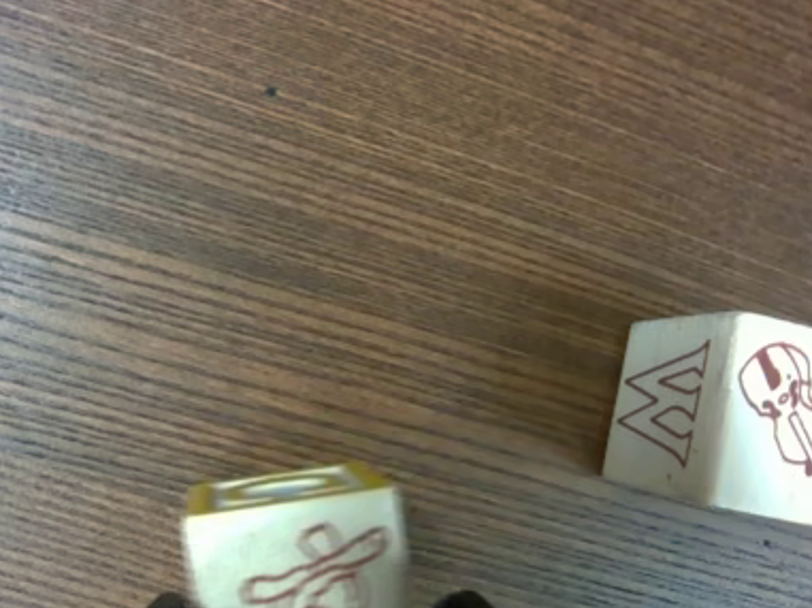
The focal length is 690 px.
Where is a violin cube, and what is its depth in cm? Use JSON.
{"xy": [753, 391], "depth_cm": 10.6}
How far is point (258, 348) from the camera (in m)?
0.126
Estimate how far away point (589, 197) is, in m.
0.136
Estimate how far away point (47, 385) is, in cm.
12.0
